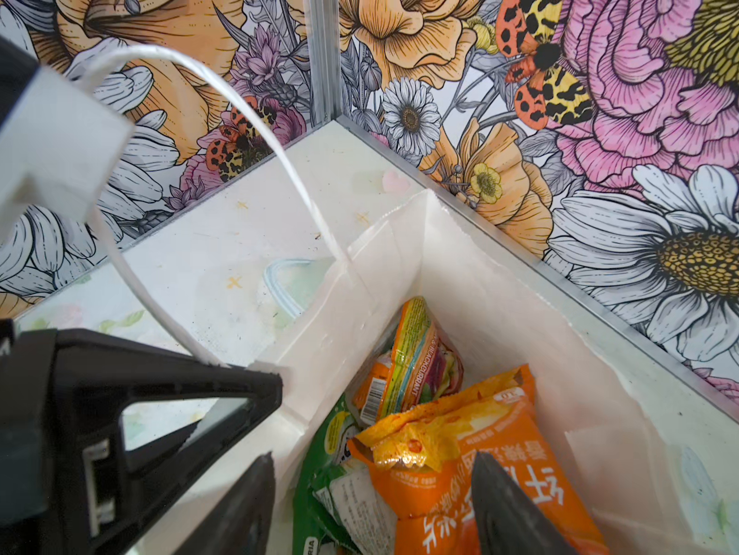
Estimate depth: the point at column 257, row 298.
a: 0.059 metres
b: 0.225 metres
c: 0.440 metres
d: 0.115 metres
c
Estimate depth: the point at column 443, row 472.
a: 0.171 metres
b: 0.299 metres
a
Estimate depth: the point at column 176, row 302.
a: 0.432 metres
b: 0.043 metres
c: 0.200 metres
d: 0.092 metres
a
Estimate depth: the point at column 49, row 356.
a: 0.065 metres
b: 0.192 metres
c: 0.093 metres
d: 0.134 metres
c
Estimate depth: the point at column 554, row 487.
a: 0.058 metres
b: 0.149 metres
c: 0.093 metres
b
